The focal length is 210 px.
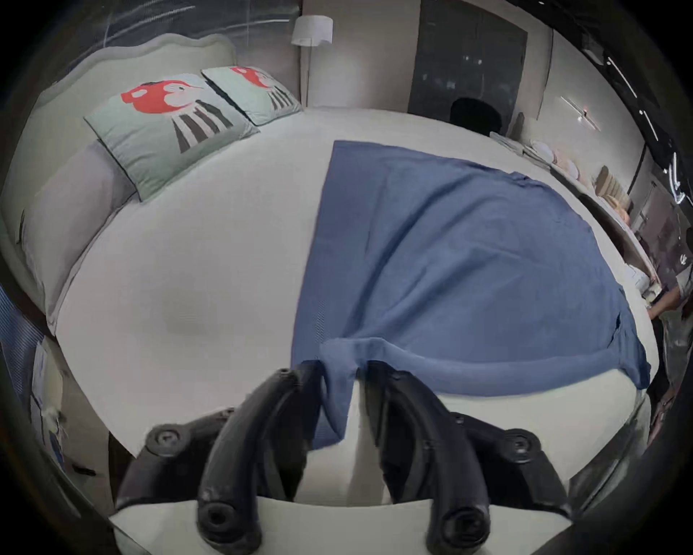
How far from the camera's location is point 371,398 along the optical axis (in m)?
0.094

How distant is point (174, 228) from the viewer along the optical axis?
204 mm

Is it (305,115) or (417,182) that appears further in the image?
(305,115)

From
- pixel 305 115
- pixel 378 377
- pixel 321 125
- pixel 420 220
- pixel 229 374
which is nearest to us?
pixel 378 377

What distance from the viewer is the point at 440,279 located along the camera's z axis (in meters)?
0.159

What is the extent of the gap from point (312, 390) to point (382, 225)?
0.165 metres

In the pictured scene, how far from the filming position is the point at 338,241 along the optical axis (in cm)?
18.8

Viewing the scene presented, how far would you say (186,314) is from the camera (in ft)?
0.448

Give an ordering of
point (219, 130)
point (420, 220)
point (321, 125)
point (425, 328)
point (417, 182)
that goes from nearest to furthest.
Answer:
1. point (425, 328)
2. point (420, 220)
3. point (417, 182)
4. point (219, 130)
5. point (321, 125)

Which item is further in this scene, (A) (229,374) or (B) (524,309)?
(B) (524,309)

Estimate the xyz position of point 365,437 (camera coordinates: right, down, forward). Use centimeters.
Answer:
(1.1, 9.5, 9.7)

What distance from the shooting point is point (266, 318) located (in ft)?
0.461

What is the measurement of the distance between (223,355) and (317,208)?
0.175 m

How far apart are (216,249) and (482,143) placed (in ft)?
3.310

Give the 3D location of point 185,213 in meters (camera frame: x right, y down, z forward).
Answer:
(-0.230, -0.091, 0.224)

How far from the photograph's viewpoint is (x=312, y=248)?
7.20 inches

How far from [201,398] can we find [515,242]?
1.158 ft

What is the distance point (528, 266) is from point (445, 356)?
163 mm

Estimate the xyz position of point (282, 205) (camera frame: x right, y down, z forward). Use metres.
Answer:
(-0.077, -0.084, 0.226)

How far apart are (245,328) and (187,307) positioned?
6.5cm

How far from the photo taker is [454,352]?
0.421 ft

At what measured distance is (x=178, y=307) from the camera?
0.140 meters

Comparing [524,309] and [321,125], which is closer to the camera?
[524,309]
